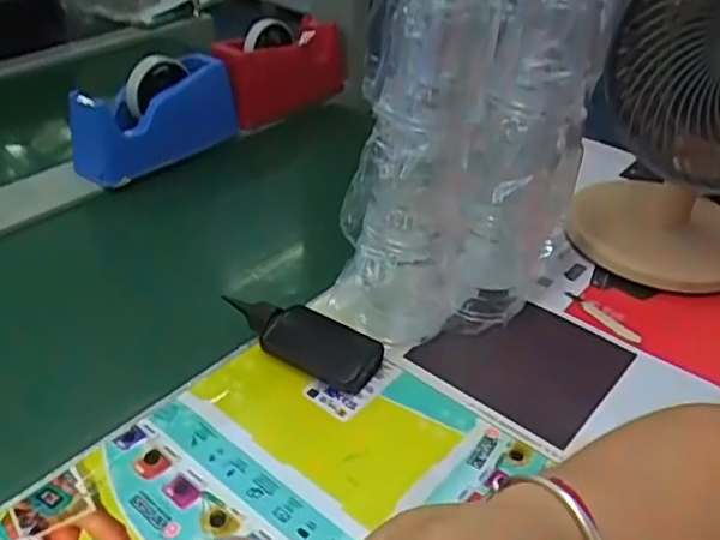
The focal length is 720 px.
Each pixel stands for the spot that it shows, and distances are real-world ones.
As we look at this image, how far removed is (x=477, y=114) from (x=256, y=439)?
286 millimetres

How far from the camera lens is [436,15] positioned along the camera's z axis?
44.2cm

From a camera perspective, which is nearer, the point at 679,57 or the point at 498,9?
the point at 498,9

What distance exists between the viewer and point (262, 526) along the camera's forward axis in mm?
460

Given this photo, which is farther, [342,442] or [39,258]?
[39,258]

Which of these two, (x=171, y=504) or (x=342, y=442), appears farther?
(x=342, y=442)

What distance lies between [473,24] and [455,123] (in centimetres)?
7.5

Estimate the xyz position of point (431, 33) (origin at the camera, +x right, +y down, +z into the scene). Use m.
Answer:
(0.045, -0.150, 0.453)

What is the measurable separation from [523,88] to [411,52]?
0.103 meters

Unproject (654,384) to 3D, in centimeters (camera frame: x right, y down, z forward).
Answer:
(24.1, 9.4, 58.5)

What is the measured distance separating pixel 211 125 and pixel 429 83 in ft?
1.613

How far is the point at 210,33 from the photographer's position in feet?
4.078

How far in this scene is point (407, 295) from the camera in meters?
0.576

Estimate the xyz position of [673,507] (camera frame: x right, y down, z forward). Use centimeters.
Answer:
(15.2, 11.4, 34.6)

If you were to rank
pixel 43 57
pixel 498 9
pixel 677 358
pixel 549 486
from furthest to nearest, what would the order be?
1. pixel 43 57
2. pixel 677 358
3. pixel 498 9
4. pixel 549 486

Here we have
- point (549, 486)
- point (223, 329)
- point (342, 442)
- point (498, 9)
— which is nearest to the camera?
point (549, 486)

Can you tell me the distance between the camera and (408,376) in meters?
0.572

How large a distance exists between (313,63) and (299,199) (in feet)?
0.841

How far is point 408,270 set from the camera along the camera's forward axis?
21.97 inches

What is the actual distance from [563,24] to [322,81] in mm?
672

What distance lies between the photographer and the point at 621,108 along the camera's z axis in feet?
2.050

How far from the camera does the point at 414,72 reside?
46.2 centimetres

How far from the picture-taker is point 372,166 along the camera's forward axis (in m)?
0.519
